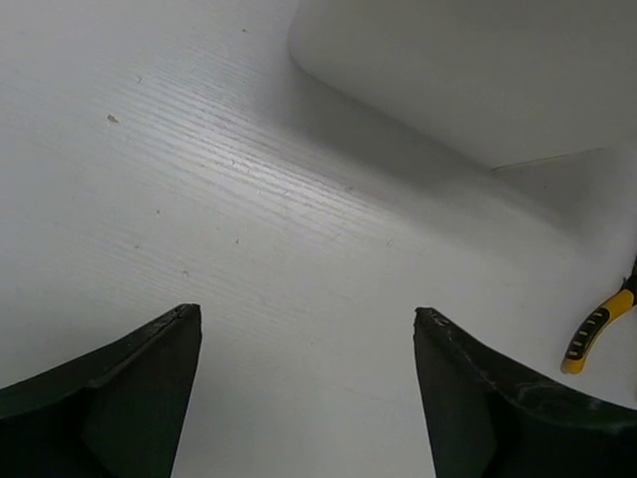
The camera's distance to the spot at pixel column 562, row 187 comes out to 38.7 centimetres.
Measured from the camera, the spot at pixel column 16, row 391 is 8.2 centimetres away.
Of the spot at pixel column 5, row 326 and the spot at pixel column 464, row 74, the one with the larger depth is the spot at pixel column 5, row 326.
The picture puts the spot at pixel column 127, row 138 at a depth of 30.8 centimetres.
Of the spot at pixel column 88, row 24 and the spot at pixel column 630, row 263, the one farther from the camera is the spot at pixel column 630, row 263.
